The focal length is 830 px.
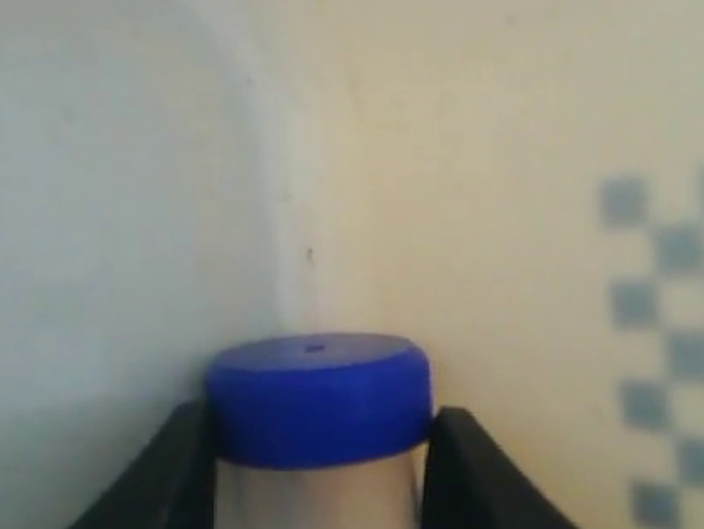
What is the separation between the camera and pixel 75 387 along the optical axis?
0.118 meters

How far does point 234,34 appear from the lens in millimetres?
132

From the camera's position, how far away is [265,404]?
0.350 ft

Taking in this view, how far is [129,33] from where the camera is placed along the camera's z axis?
0.125m

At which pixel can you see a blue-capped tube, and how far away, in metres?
(321,402), 0.105 metres

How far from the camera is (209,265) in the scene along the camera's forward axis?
13.0 cm

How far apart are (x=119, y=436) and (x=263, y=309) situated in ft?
0.096

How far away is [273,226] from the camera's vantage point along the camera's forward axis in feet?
0.442

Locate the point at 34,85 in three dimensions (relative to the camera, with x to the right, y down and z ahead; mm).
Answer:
(-45, -25, 117)

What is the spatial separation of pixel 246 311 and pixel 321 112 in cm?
3.4

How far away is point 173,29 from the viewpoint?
128 millimetres

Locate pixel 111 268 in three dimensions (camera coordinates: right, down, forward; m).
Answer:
(-0.035, 0.001, 0.122)

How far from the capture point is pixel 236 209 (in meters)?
0.132

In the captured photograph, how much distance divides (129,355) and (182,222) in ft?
0.070
